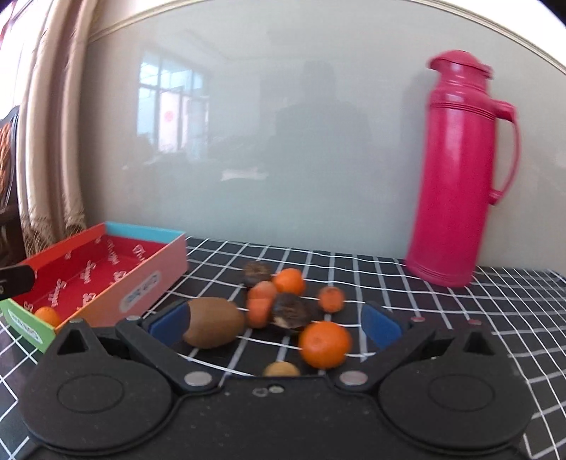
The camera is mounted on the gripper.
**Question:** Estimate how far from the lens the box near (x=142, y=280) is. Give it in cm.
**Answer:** 25.2 cm

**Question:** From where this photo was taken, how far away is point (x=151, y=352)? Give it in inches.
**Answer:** 2.5 in

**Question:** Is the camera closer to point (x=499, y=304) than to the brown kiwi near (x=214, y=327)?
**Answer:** No

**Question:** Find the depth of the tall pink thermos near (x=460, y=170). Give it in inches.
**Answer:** 12.2 in

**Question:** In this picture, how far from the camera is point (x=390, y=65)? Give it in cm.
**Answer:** 37.0 cm

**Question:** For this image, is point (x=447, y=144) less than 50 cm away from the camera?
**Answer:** Yes

